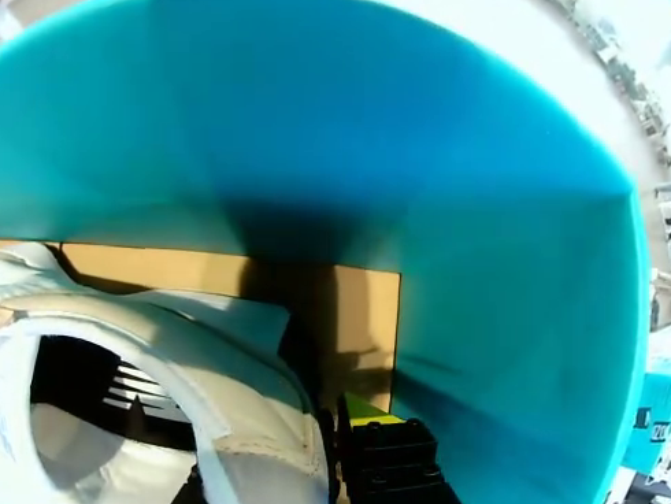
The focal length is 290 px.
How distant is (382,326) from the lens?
0.515 ft

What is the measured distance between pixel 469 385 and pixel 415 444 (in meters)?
0.038

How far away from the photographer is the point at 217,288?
13.8cm

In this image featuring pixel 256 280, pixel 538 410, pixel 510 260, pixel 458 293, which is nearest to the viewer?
pixel 538 410

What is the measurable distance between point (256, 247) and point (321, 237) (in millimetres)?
35

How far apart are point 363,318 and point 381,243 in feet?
0.200

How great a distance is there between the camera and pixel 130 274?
126 millimetres

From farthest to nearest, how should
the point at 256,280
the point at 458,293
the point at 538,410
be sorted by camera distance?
the point at 256,280 → the point at 458,293 → the point at 538,410

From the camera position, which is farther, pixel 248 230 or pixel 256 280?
pixel 256 280

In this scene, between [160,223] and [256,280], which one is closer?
[160,223]

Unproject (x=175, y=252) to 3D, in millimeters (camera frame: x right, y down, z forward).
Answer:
(-83, -2, 135)

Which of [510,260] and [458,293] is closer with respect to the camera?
[510,260]

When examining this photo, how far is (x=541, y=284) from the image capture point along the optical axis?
0.069 meters

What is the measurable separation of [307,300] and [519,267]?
0.103 metres

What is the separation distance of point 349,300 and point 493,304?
81mm

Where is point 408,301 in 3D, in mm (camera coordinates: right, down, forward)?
(40, 26, 151)

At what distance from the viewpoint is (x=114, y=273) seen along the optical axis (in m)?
0.124

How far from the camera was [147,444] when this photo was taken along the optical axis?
0.091 metres

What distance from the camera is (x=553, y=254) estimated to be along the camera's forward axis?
0.066 m

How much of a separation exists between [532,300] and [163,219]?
12.5cm

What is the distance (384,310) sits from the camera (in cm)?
15.9

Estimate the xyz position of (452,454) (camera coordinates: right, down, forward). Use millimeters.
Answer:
(51, 81, 90)

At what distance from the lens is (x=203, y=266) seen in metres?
0.138
